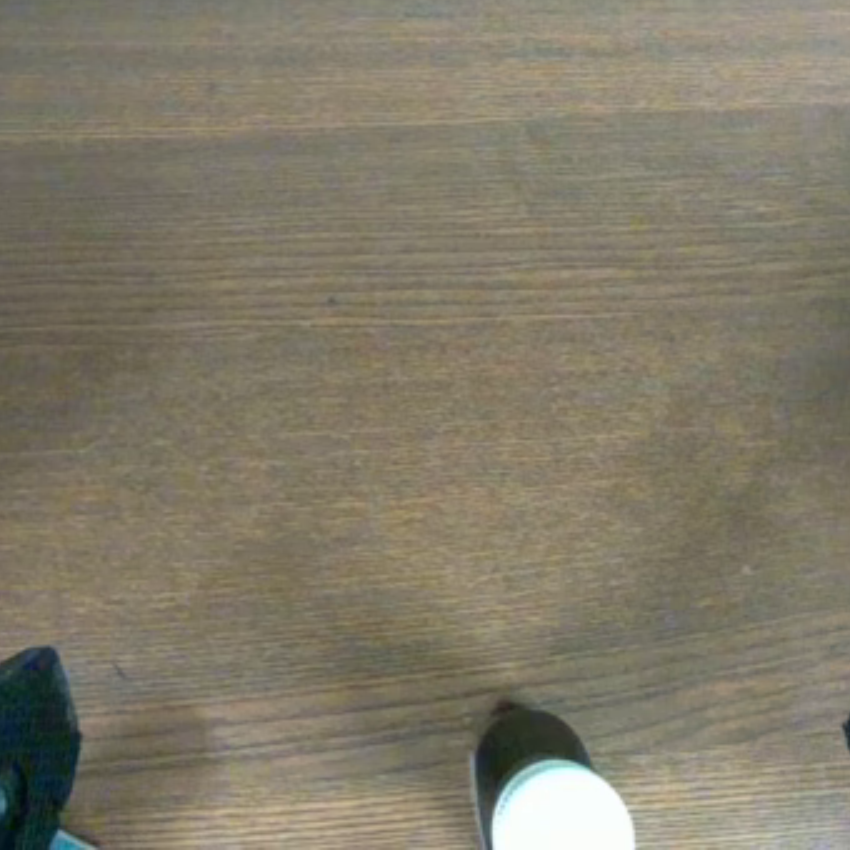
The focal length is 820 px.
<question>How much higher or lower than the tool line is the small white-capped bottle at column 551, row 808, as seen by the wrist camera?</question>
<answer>Down: 0.085 meters.</answer>
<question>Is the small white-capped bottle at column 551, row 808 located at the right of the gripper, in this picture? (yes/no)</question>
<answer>Yes.</answer>
